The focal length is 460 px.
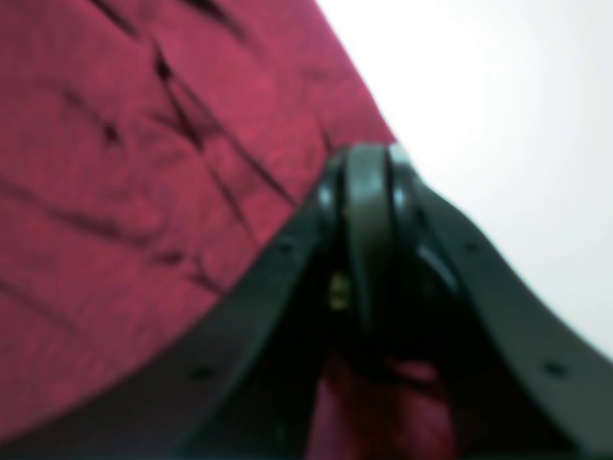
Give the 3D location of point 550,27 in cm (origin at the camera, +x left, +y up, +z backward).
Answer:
(-6.8, 5.7, -11.6)

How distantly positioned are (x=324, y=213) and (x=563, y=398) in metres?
0.058

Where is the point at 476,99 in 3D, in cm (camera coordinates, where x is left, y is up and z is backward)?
(-4.7, 3.6, -11.9)

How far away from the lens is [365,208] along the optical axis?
0.091m

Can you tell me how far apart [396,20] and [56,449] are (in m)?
0.127

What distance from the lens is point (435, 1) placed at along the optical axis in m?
0.128

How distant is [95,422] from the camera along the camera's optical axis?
0.054 meters

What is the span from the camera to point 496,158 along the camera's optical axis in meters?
0.114

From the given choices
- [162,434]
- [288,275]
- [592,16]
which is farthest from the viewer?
[592,16]

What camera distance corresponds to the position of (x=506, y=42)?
0.391 feet

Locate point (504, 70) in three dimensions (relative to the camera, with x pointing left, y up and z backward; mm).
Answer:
(-55, 44, -118)

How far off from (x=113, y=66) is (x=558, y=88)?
0.139 metres

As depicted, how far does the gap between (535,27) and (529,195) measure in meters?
0.049

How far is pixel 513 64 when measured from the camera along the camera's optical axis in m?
0.117

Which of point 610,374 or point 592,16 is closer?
point 610,374

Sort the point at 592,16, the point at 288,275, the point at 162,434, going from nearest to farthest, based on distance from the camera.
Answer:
the point at 162,434 → the point at 288,275 → the point at 592,16

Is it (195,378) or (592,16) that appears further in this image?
(592,16)

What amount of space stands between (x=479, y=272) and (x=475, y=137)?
0.057 meters

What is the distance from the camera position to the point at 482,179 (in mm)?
114

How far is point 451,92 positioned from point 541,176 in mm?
34

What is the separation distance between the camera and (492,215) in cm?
11.2

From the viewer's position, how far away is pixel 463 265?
0.075 m
